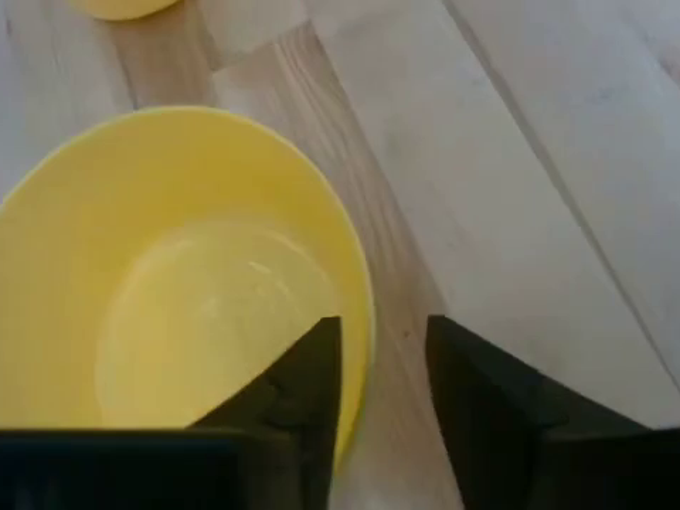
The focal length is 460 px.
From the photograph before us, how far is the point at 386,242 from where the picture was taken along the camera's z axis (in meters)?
0.144

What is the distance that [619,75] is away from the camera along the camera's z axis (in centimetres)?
13.7

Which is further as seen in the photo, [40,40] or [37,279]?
[40,40]

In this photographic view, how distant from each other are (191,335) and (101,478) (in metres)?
0.118

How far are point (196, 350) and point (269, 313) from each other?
0.028m

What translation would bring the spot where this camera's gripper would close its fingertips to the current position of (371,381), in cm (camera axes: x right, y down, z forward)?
(-0.2, 1.8, 2.6)

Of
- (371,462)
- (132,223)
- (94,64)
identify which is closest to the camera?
(371,462)

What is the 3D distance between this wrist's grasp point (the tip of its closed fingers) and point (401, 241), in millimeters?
42

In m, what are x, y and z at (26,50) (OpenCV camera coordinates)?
(-0.146, -0.095, 0.214)

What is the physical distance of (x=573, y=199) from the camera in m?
0.132

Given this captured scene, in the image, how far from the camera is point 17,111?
20.5cm

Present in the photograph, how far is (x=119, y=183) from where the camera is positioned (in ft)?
0.470

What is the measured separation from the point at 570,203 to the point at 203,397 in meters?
0.126

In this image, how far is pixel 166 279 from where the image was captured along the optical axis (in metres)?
0.157

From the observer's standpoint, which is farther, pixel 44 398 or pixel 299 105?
pixel 299 105

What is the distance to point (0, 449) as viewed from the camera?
35mm

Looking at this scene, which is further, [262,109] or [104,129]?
[262,109]

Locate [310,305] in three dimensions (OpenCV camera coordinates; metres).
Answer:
(-0.009, 0.015, 0.141)

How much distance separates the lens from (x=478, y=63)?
150mm

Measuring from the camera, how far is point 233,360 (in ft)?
0.474

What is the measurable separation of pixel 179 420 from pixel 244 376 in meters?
0.026

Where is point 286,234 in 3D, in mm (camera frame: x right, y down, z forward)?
(-17, -6, 147)

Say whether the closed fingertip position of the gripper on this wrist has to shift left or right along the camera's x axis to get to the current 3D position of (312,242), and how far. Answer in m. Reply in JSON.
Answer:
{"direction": "left", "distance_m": 0.020}

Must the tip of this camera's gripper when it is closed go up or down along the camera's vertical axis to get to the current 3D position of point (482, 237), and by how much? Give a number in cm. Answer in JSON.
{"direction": "up", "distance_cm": 2.5}

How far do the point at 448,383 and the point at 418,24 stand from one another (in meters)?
0.127

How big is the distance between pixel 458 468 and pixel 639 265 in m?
0.080

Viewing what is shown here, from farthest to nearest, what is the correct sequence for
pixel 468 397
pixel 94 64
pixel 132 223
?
1. pixel 94 64
2. pixel 132 223
3. pixel 468 397
